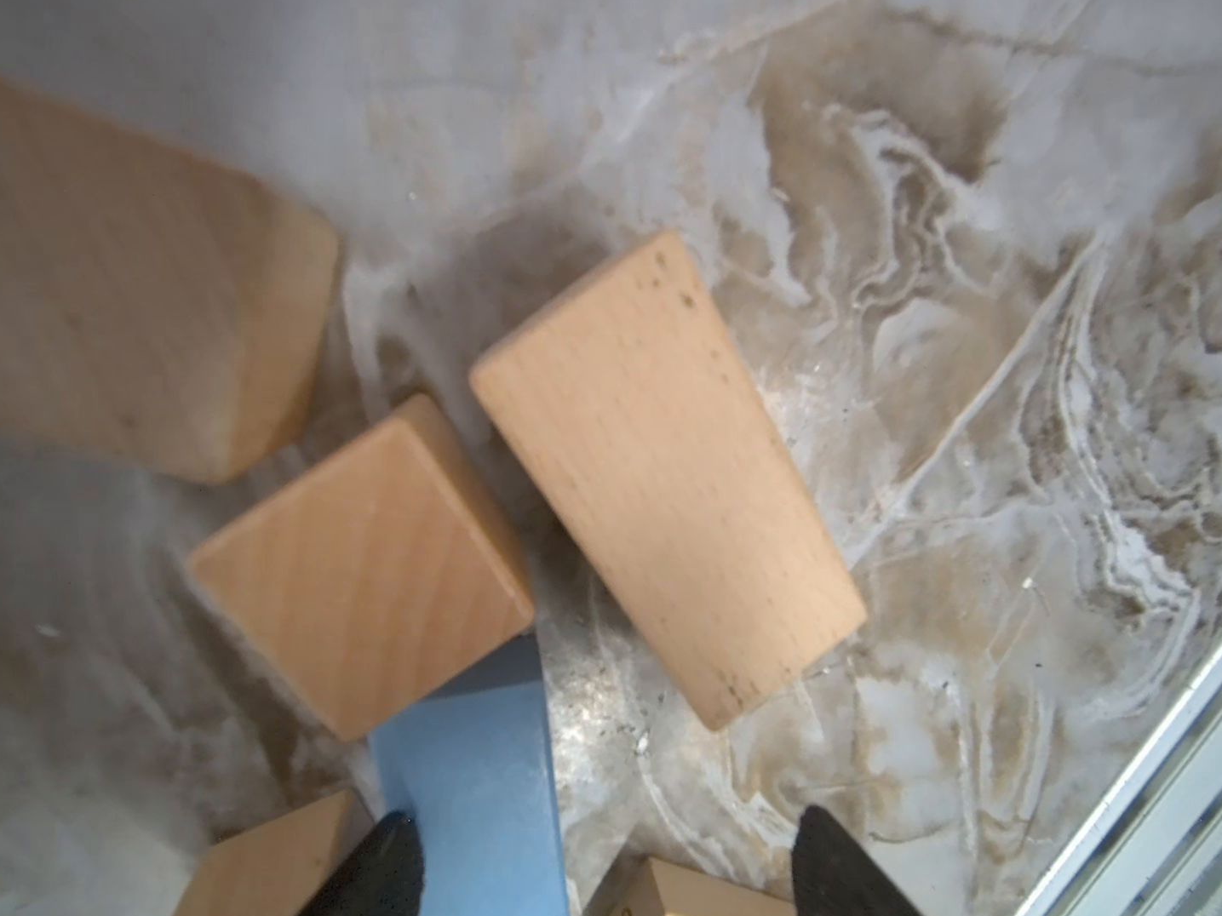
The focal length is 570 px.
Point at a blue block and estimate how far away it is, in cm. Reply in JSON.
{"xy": [465, 757], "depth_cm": 9.4}
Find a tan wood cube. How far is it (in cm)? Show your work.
Location: (369, 580)
Edges: (304, 475), (445, 679)
Apparent size = sqrt((445 - 304)**2 + (679 - 475)**2) = 248 px
True size ~ 2.9 cm
Distance = focal length * true size / apparent size = 570 * 2.9 / 248 = 6.7 cm
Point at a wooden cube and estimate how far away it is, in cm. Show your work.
Location: (107, 299)
Edges: (49, 443), (127, 131)
Apparent size = sqrt((127 - 49)**2 + (443 - 131)**2) = 322 px
True size ~ 2.9 cm
Distance = focal length * true size / apparent size = 570 * 2.9 / 322 = 5.1 cm
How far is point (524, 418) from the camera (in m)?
0.066
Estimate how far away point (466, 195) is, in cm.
8.5
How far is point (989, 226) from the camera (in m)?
0.103
